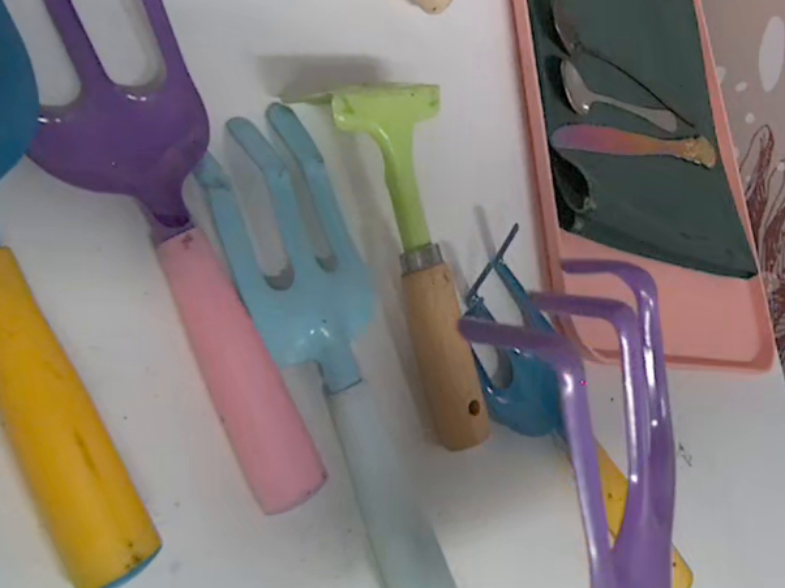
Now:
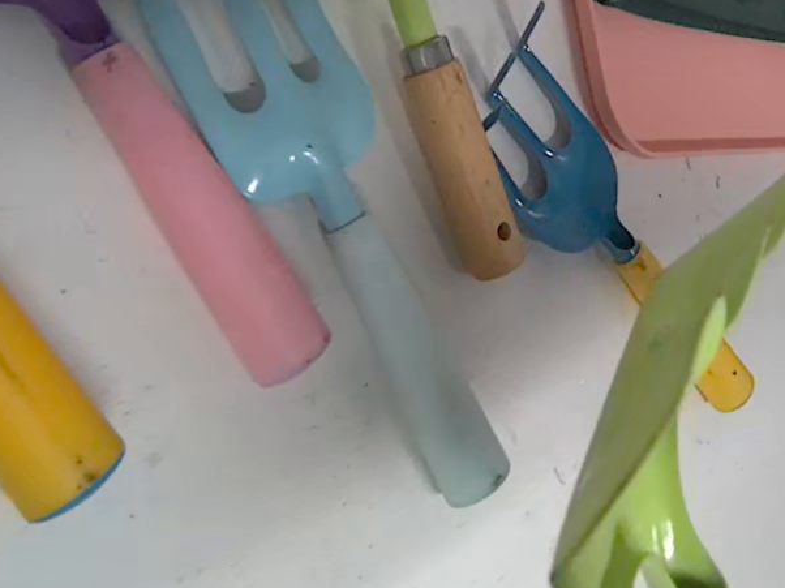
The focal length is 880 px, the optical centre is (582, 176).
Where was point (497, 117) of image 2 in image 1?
[474, 315]
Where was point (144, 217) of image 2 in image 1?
[191, 366]
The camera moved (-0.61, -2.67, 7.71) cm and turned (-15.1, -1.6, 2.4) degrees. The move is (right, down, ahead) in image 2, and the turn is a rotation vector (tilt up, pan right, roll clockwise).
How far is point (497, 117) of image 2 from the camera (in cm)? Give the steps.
Same point in image 1: (474, 315)
Lens distortion: small, but non-square pixels can throw off triangulation
Estimated depth ≈ 37.1 cm
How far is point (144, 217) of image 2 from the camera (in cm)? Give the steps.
Same point in image 1: (191, 366)
Lens distortion: small, but non-square pixels can throw off triangulation
Estimated depth ≈ 25.4 cm
